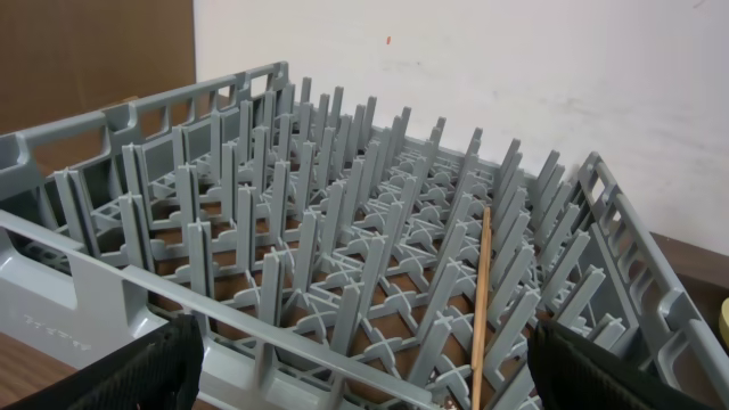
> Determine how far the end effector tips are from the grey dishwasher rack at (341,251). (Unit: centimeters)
26.8cm.
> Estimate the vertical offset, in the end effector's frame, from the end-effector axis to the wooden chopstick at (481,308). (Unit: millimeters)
Down by 147mm.
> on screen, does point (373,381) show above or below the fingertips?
Below.
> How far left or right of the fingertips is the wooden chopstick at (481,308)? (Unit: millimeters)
Right by 98mm.
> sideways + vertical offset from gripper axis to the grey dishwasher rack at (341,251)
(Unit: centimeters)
Left by 2.5cm; down by 12.7cm.
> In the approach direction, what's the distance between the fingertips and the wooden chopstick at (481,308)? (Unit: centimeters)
17.6cm.
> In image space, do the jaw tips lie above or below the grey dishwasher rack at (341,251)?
Below.
